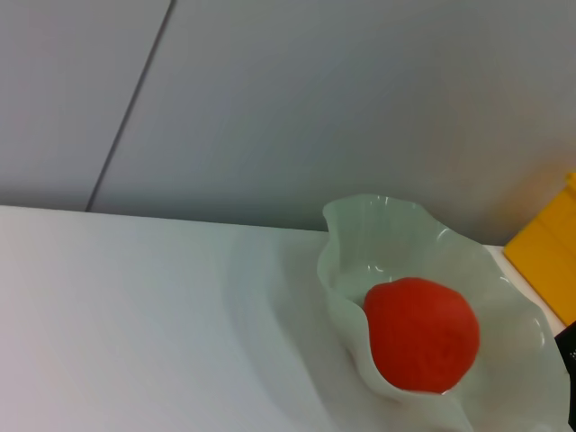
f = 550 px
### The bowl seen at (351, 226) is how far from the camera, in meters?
Depth: 0.434 meters.

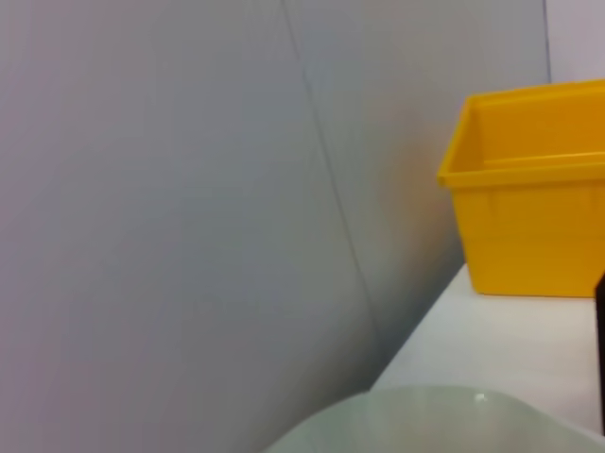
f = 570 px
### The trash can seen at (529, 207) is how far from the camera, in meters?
Depth: 0.399 meters.

